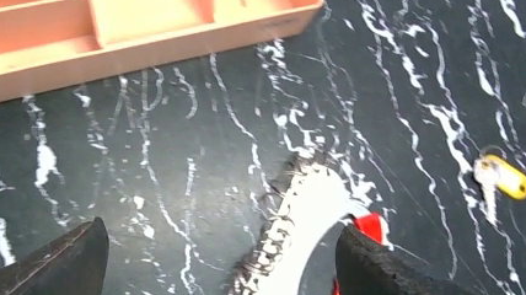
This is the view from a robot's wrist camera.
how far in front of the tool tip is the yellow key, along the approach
about 0.172 meters
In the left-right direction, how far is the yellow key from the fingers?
0.242 meters to the right
